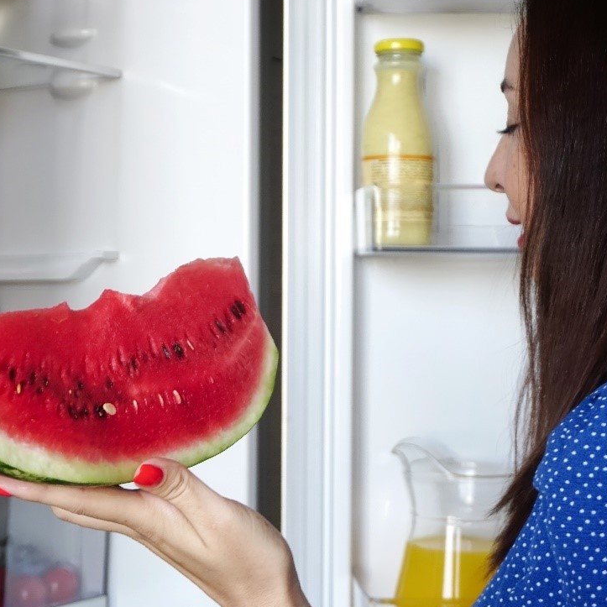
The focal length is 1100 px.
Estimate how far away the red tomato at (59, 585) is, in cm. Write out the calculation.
Opposite edges: (60, 565), (60, 604)
Actual size: about 5.3 cm
Size in the image = 604 - 565 = 39 px
Depth = focal length * actual size / size in the image = 1100 * 5.3 / 39 = 149.5 cm
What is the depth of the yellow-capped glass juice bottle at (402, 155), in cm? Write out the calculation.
Opposite edges: (398, 37), (397, 246)
Actual size: about 25.0 cm
Size in the image = sqrt((398 - 397)^2 + (246 - 37)^2) = 209 px
Depth = focal length * actual size / size in the image = 1100 * 25.0 / 209 = 131.6 cm
